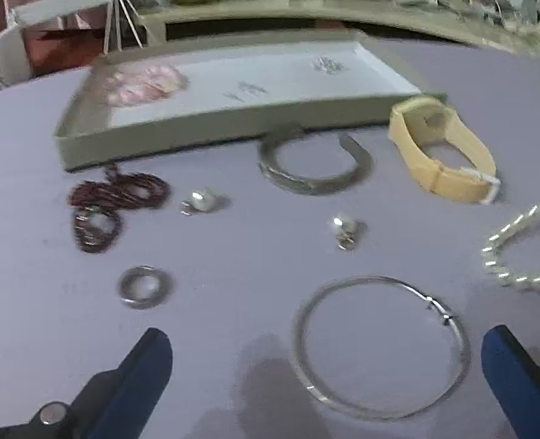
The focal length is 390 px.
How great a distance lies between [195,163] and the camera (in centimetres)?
24.8

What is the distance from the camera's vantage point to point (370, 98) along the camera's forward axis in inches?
10.25

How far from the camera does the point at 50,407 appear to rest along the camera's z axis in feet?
0.23

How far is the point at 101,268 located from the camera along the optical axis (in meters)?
0.18

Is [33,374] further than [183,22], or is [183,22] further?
[183,22]

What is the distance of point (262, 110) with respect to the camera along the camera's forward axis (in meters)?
0.25

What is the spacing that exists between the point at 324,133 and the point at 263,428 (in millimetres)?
206

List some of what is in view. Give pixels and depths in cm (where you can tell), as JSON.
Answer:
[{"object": "grey tray", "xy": [217, 132], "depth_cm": 25.3}, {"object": "silver ring", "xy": [145, 286]}, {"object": "cream watch", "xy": [446, 147], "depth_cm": 26.3}, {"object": "dark red necklace", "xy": [114, 200]}, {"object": "thin silver bangle", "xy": [383, 351]}, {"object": "grey open cuff", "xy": [314, 166], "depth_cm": 24.2}]

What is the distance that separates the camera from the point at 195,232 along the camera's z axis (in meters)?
0.20

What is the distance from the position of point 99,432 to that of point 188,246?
0.13m

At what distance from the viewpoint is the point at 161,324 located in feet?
0.52

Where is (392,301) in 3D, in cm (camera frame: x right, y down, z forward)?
(5.5, 3.7, 16.5)

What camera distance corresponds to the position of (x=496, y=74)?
1.360 feet

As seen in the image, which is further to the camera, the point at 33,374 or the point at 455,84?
the point at 455,84

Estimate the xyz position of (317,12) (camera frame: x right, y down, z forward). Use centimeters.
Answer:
(8.6, -42.8, 71.3)

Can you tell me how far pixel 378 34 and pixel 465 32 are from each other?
0.19m

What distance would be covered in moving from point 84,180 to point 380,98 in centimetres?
21.3

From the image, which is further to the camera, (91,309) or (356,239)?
(356,239)
